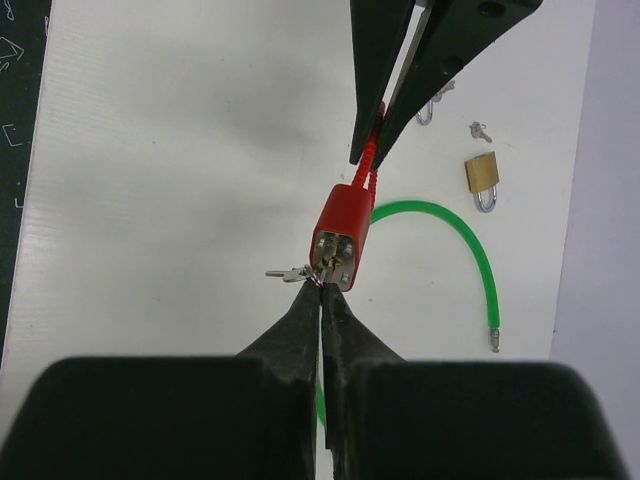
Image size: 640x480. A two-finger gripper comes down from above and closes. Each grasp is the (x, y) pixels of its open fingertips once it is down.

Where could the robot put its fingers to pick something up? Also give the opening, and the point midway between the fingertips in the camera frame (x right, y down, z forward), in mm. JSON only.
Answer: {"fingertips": [[475, 151], [488, 216]], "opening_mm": 85, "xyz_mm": [198, -75, 487]}

